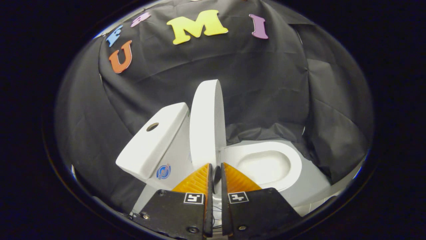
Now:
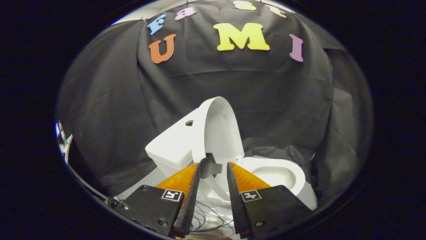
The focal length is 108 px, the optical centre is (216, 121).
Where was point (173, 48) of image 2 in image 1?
[131, 53]
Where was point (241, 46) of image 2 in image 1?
[198, 35]
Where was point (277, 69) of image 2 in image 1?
[241, 50]
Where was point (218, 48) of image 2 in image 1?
[174, 42]
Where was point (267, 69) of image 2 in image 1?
[229, 51]
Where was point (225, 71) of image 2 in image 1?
[185, 64]
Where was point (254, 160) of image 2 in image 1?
[240, 148]
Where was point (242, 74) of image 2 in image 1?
[204, 62]
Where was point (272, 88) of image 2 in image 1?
[240, 69]
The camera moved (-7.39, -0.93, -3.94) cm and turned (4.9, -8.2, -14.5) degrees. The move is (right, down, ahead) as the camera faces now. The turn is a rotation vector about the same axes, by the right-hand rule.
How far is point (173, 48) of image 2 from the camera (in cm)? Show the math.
In image 1: (131, 53)
Lens distortion: too large to triangulate
Estimated depth ≈ 63.3 cm
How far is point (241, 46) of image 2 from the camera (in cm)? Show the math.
In image 1: (198, 35)
Lens distortion: too large to triangulate
Estimated depth ≈ 57.2 cm
